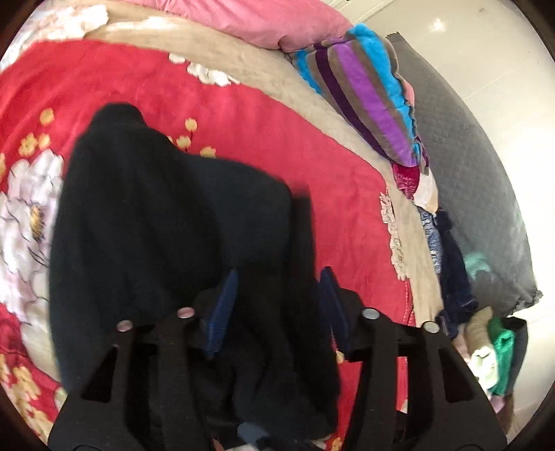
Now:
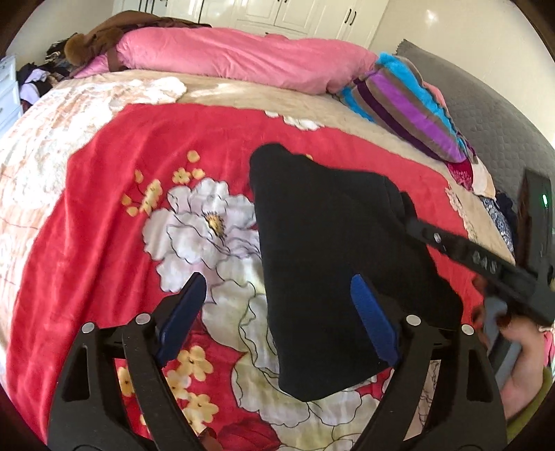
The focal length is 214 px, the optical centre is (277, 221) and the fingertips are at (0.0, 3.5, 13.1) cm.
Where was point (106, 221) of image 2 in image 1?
out of view
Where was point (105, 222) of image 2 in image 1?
out of view
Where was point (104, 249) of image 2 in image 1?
out of view
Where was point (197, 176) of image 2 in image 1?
[42, 145]
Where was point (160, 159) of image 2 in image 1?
[17, 121]
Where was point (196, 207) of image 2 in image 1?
[26, 193]
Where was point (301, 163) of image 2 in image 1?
[135, 143]
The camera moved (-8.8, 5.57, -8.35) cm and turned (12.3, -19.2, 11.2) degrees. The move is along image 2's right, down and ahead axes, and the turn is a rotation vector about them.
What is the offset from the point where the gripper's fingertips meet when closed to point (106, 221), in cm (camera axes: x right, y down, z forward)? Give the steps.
Same point in image 1: out of view, so can't triangulate
Depth by eye ~ 17.0 cm
Right of the camera ~ -17.7 cm
Down from the camera ~ 0.1 cm
From the fingertips = (right, down, depth) - fingertips = (-17.7, 0.1, 17.0) - (0.0, 3.5, 13.1) = (-17.7, -3.4, 3.9) cm
Would closing now pinch that exact spot? no
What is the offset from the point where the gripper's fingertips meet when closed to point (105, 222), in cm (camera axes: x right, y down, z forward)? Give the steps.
Same point in image 1: out of view, so can't triangulate
Depth by eye ~ 16.9 cm
Right of the camera ~ -17.9 cm
Down from the camera ~ 0.1 cm
From the fingertips = (right, down, depth) - fingertips = (-17.9, 0.1, 16.9) - (0.0, 3.5, 13.1) = (-17.9, -3.4, 3.8) cm
Would closing now pinch that exact spot? no
